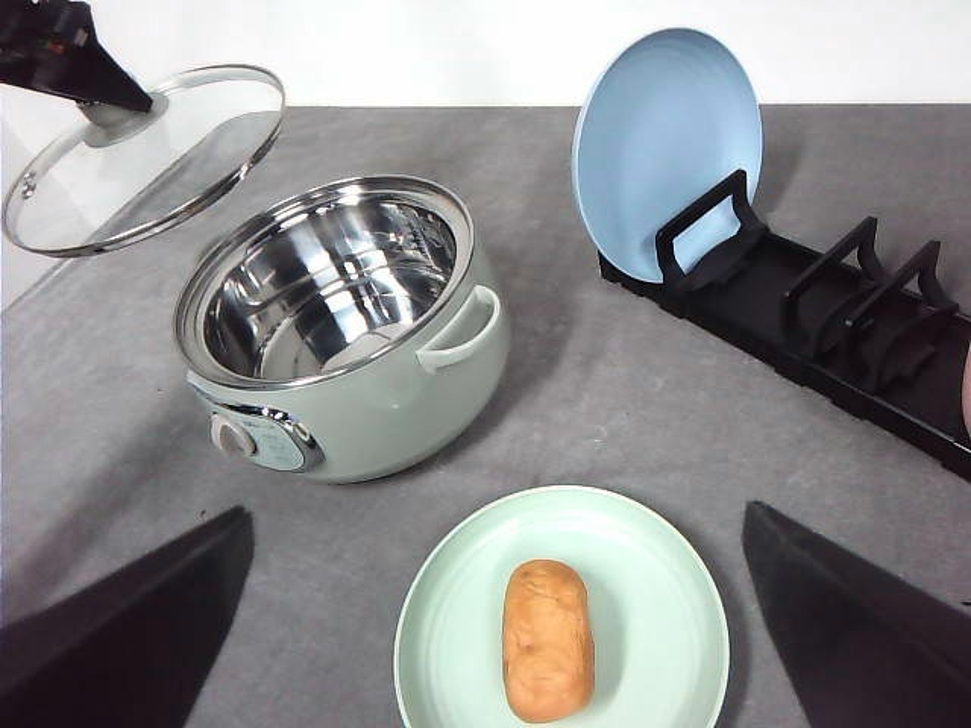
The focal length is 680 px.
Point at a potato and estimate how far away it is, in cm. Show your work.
Position in the image: (549, 637)
Edge pixels: (502, 641), (592, 641)
Apparent size = 592 - 502 = 90 px
Actual size ≈ 5.0 cm
Distance = focal length × actual size / apparent size = 680 × 5.0 / 90 = 37.8 cm
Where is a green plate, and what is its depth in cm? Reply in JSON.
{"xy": [454, 607], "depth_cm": 45.4}
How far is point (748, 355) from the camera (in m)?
0.548
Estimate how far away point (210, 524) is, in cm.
10.1
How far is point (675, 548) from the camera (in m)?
0.435
